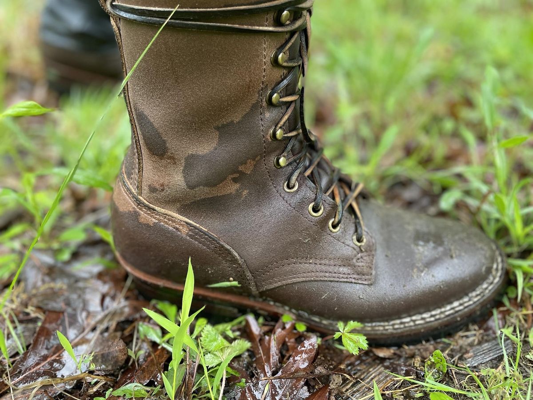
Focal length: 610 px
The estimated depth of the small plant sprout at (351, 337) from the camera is 435 millimetres.
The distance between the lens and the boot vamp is 473 millimetres.
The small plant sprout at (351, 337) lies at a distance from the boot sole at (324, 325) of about 43 millimetres.
